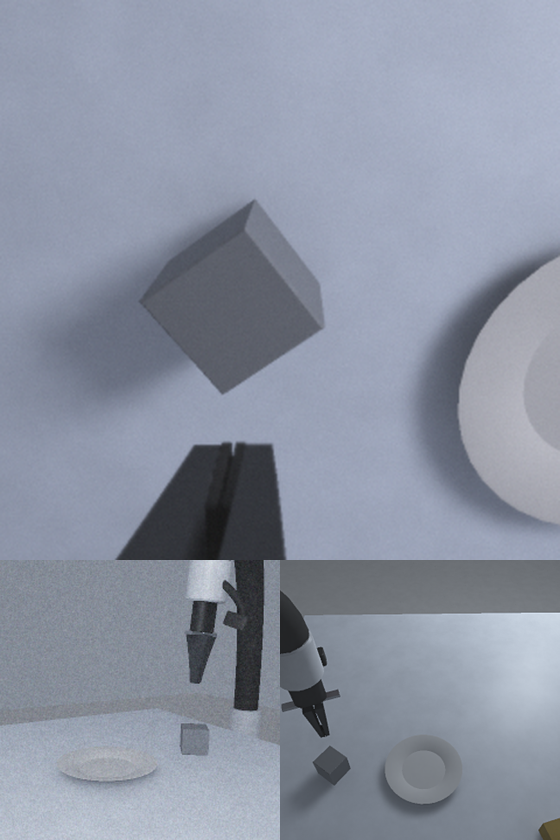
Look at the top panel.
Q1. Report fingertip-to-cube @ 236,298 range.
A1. 8.8 centimetres

